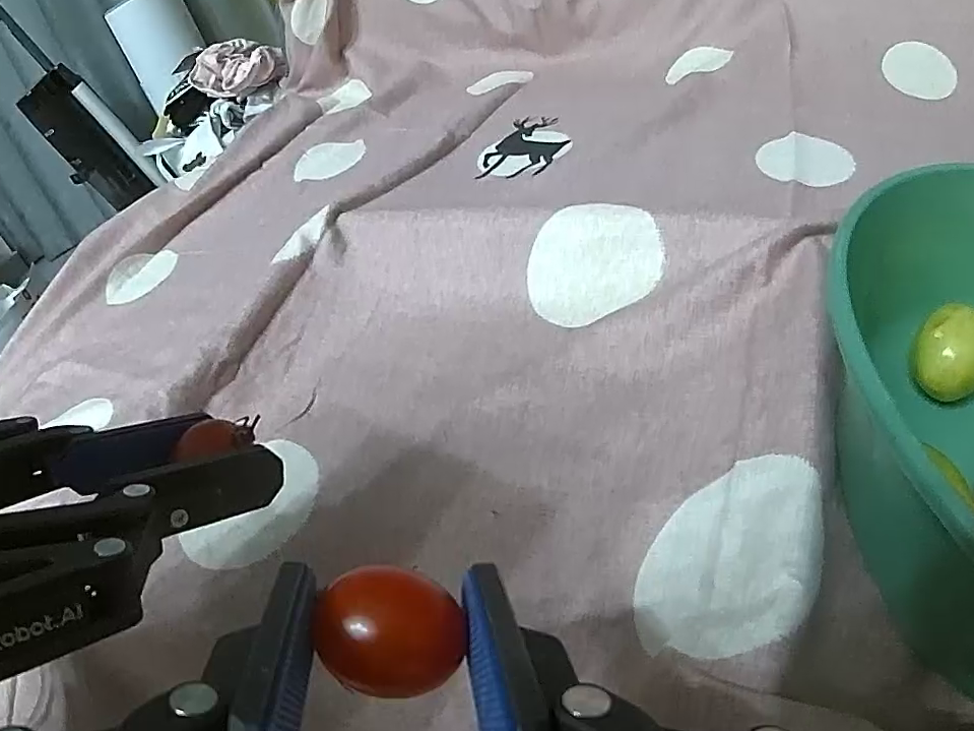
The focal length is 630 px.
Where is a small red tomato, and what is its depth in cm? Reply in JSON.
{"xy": [213, 437], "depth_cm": 18.0}
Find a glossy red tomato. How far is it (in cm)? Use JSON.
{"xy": [388, 630], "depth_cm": 10.4}
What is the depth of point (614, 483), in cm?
20.5
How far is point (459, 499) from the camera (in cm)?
23.1
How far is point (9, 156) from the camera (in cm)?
173.4
